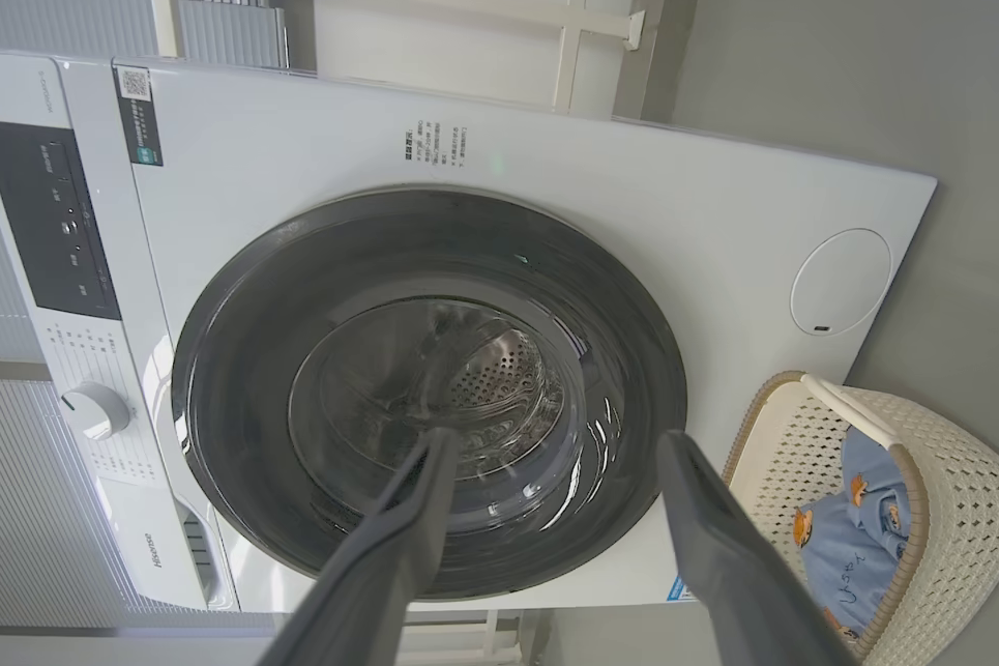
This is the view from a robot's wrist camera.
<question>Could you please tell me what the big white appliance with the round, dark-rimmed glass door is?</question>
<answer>It is a front-loading washing machine.</answer>
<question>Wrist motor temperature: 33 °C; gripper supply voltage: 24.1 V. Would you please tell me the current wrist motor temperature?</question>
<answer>The wrist motor temperature is 33 °C.</answer>
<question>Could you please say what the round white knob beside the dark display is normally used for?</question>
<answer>It is normally turned to select a program or setting.</answer>
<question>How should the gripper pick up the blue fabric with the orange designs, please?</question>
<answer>Pinch a loose fold and lift gently.</answer>
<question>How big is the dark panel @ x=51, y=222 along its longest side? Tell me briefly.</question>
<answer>The longest side of the dark panel @ x=51, y=222 is approximately 14.6 centimeters.</answer>
